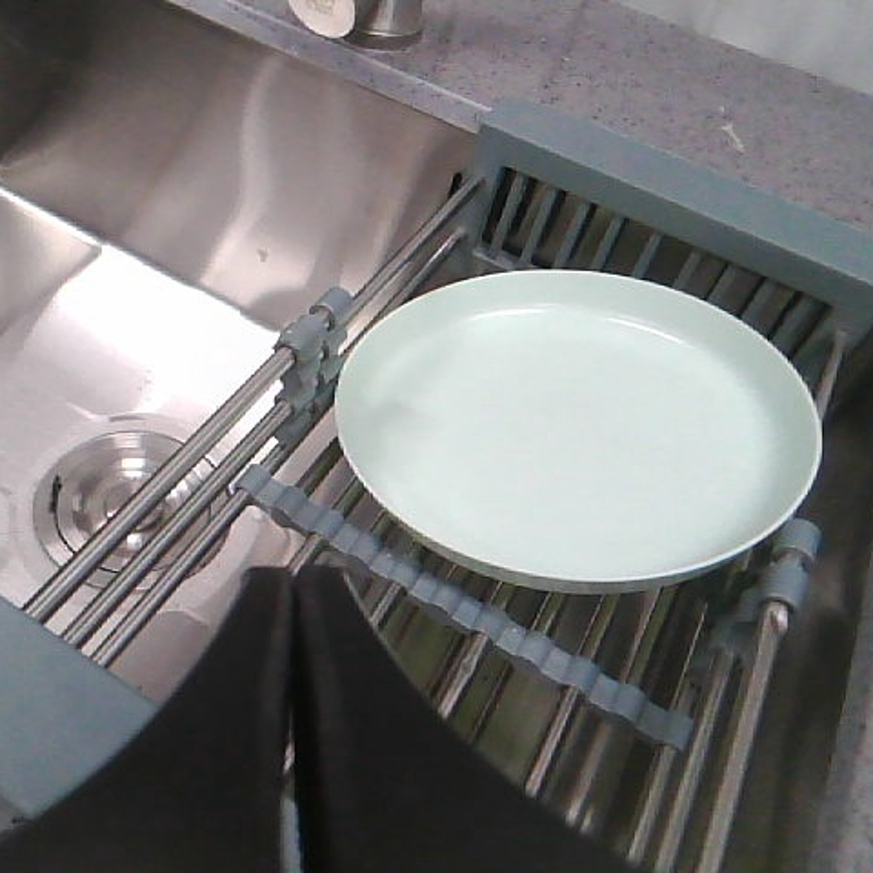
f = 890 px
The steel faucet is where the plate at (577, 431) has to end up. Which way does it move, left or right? Left
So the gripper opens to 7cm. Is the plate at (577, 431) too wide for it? Yes
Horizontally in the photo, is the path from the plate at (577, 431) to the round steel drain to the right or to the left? Left
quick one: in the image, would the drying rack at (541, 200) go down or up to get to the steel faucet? Up
